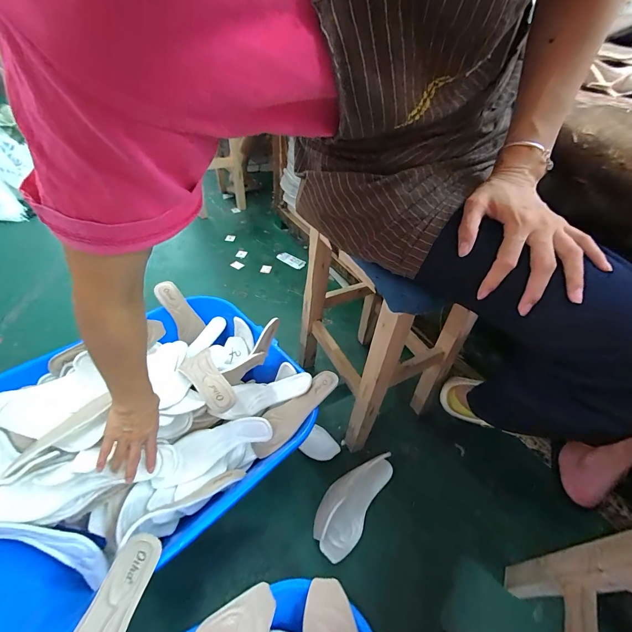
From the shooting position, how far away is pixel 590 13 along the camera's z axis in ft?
0.895

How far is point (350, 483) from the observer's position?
2.154 feet

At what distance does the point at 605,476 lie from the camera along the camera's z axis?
1.812 ft

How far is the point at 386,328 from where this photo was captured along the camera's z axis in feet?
1.624

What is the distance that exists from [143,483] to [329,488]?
1.230ft

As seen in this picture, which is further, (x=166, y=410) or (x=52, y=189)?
(x=166, y=410)

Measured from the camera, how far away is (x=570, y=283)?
29.1 centimetres

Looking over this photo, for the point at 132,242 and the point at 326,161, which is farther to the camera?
the point at 326,161

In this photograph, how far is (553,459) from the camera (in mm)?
663

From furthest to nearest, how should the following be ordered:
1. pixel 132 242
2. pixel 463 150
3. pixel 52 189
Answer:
1. pixel 463 150
2. pixel 132 242
3. pixel 52 189

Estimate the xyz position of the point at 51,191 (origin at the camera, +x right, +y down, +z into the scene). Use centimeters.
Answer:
(-17.1, -8.0, 19.9)

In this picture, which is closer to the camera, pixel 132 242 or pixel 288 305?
pixel 132 242

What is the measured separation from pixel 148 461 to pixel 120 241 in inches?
17.93

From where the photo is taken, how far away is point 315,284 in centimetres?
71.4

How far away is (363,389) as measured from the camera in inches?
24.02

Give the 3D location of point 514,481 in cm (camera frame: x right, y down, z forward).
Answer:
(46.6, 38.8, 72.6)

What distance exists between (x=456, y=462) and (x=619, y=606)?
13.34 inches

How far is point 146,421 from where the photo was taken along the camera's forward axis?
487mm

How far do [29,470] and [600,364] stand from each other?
2.625 ft

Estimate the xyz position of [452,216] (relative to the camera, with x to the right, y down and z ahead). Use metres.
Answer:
(0.150, -0.109, 0.340)

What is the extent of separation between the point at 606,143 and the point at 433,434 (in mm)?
675

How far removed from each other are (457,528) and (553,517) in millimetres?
208

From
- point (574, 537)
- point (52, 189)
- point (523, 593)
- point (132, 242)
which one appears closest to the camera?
point (52, 189)
